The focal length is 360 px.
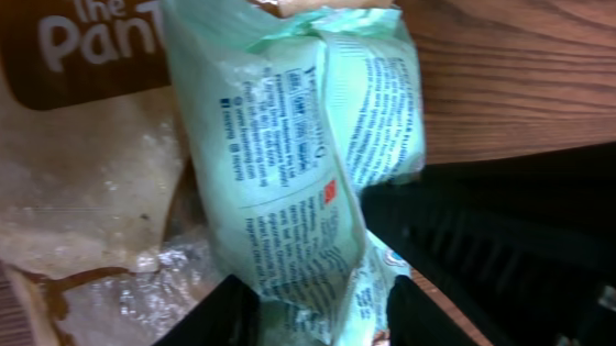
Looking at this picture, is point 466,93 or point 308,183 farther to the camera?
point 466,93

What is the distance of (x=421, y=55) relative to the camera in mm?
151

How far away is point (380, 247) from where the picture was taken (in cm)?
11.8

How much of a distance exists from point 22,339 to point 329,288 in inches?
4.71

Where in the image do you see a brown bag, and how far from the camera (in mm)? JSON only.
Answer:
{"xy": [72, 69], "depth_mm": 108}

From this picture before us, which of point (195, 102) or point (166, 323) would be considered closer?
point (195, 102)

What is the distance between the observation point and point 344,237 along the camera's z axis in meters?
0.10

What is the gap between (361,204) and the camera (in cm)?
11.2

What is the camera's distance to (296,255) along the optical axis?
0.321 ft

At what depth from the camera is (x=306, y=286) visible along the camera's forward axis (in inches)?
3.97

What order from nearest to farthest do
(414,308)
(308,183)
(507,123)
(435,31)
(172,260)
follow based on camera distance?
1. (414,308)
2. (308,183)
3. (172,260)
4. (435,31)
5. (507,123)

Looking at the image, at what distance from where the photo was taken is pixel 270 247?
95 mm

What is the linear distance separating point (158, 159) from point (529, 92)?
18.0 cm

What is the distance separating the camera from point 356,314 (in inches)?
4.34

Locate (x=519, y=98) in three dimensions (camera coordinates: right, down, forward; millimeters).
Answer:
(109, -39, 181)

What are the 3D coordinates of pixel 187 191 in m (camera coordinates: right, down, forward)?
(-0.041, 0.006, 0.123)

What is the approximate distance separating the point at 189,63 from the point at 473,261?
9.4 cm

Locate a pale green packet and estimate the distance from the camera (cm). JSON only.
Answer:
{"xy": [292, 167], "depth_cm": 9.2}
